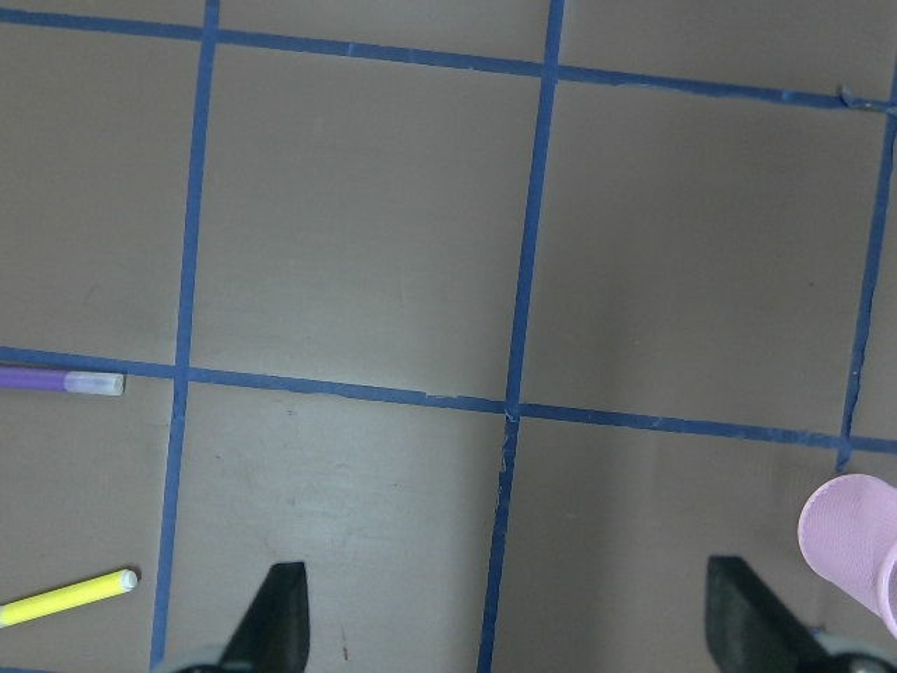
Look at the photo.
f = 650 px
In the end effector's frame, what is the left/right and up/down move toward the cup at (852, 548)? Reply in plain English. It's 25.4 centimeters right and 11.0 centimeters down in the gripper's frame.
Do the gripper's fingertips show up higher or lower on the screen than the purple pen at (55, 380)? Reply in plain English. In the photo, the gripper's fingertips appear lower than the purple pen at (55, 380).
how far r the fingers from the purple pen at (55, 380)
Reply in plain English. Approximately 42.8 centimeters.
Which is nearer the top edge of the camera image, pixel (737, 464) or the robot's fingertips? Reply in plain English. Pixel (737, 464) is closer to the top edge than the robot's fingertips.
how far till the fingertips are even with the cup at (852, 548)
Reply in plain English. Something like 25.9 centimeters.
